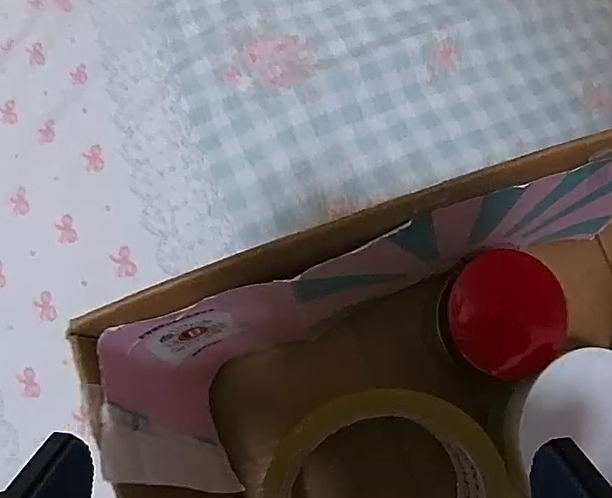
Ranking the surface at <256, 27> and the surface at <53, 279> by depth, the farther comes out as the surface at <256, 27>.
The camera is separated from the surface at <460, 164> by two hundred twenty-eight millimetres.
Looking through the camera, the surface at <138, 125> is about two hundred forty-one millimetres away.
Relative to the camera, the surface at <275, 66> sits at a depth of two hundred forty-seven millimetres.
Of the two, the surface at <367, 450> and the surface at <1, 144>, the one nearest the camera is the surface at <367, 450>.
The 3D distance between the surface at <256, 27> and the surface at <275, 66> comes to twenty-nine millimetres.
